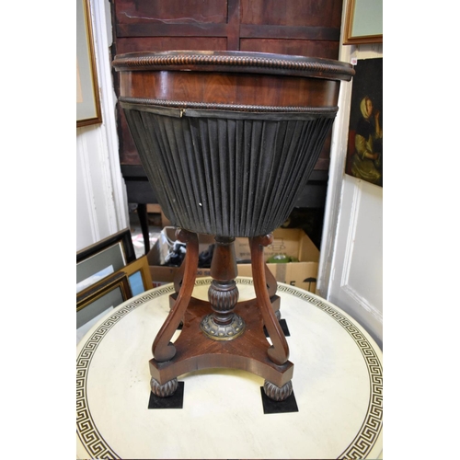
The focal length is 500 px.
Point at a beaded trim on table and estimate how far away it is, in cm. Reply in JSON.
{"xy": [236, 63], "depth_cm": 87.1}
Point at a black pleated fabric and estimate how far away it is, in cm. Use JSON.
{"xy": [228, 166], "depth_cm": 99.0}
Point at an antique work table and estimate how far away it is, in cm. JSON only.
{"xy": [226, 189], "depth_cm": 101.7}
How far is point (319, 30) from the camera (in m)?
1.48
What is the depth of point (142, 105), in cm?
97.0
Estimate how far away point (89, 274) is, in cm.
146.1
